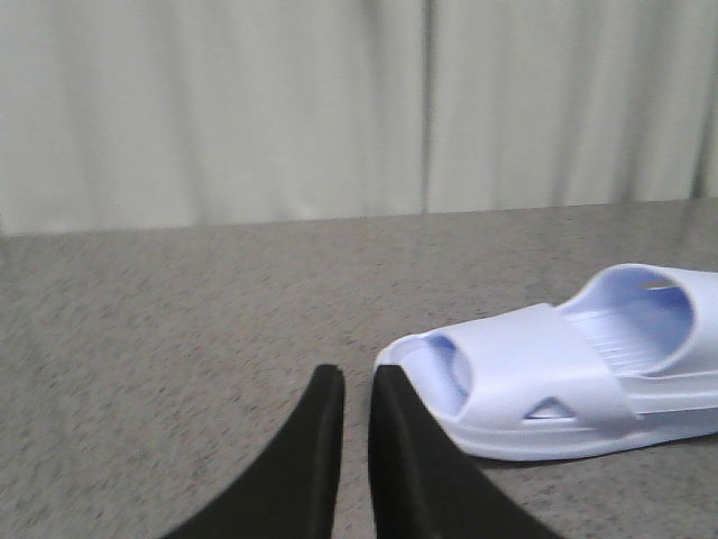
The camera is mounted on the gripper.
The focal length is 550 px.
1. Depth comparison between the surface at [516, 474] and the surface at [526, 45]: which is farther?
surface at [526, 45]
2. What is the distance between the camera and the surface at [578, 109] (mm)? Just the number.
660
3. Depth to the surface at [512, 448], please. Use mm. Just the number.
299
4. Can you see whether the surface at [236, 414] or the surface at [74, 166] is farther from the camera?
surface at [74, 166]
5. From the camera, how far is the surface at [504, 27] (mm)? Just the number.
590
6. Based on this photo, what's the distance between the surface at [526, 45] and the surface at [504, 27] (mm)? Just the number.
40
